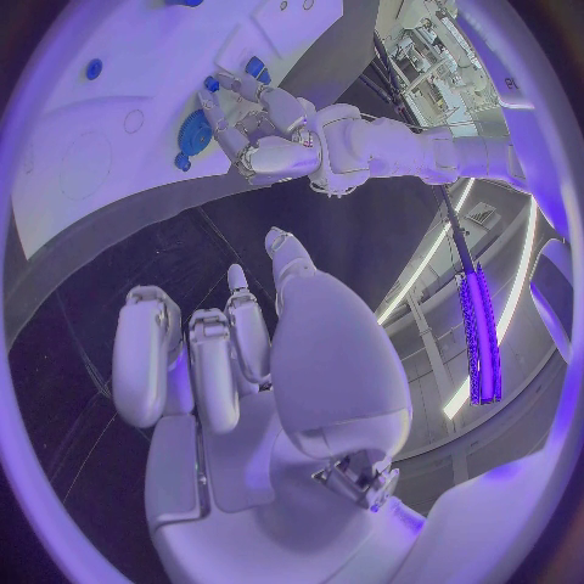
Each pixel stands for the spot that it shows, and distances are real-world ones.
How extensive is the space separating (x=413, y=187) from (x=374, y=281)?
0.564 m

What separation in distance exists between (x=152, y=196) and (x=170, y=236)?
0.595 m

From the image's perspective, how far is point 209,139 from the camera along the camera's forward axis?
0.198 meters

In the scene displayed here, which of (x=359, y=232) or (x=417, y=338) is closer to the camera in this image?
(x=359, y=232)

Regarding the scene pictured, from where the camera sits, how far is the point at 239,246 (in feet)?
3.101

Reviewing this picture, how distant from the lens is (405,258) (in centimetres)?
94.7

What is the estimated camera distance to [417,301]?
7.428 ft

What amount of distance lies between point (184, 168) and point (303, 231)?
0.738 metres

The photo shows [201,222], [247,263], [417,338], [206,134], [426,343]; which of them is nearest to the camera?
[206,134]

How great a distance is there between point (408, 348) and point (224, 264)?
257.9 centimetres

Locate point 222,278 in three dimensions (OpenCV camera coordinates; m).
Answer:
(-0.354, -0.057, 0.866)

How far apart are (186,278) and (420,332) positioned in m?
2.526

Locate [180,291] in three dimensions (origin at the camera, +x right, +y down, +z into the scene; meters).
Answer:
(-0.498, 0.002, 0.683)

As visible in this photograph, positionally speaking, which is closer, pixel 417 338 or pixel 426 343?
pixel 426 343

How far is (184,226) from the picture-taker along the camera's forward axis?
0.735m

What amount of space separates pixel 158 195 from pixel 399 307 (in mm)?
3085

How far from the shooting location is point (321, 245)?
0.919m

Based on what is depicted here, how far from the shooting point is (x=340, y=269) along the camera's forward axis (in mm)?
989

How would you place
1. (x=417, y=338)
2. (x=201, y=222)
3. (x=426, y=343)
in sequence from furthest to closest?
(x=417, y=338)
(x=426, y=343)
(x=201, y=222)

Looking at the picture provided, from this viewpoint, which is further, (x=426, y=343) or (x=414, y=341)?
(x=414, y=341)

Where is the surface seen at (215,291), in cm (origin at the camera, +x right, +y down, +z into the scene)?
(-37.0, 0.2, 82.1)

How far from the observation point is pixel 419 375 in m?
1.779

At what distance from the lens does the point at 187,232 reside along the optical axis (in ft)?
2.458
